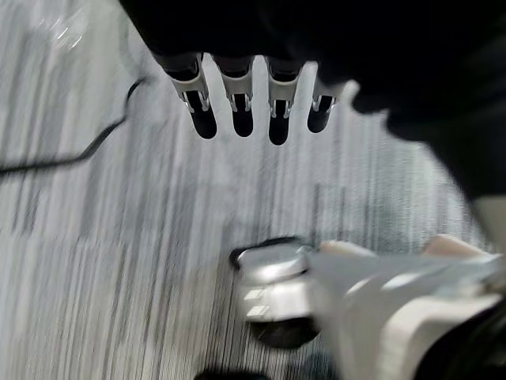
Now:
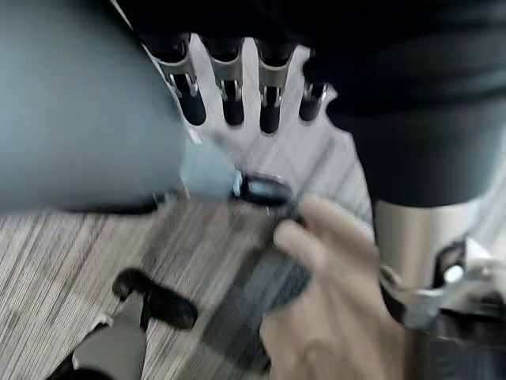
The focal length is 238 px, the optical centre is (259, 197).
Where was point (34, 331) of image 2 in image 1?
out of view
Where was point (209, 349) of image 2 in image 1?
out of view
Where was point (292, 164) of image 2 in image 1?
[295, 218]
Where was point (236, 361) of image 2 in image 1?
out of view
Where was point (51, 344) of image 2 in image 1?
out of view
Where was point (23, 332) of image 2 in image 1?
out of view
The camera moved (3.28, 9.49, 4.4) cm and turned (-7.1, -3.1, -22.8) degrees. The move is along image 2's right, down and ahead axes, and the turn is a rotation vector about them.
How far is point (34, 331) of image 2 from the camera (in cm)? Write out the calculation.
Same point in image 1: out of view, so can't triangulate
Estimated depth ≈ 62.2 cm
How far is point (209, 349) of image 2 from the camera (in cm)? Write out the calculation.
Same point in image 1: out of view, so can't triangulate
Estimated depth ≈ 62.1 cm
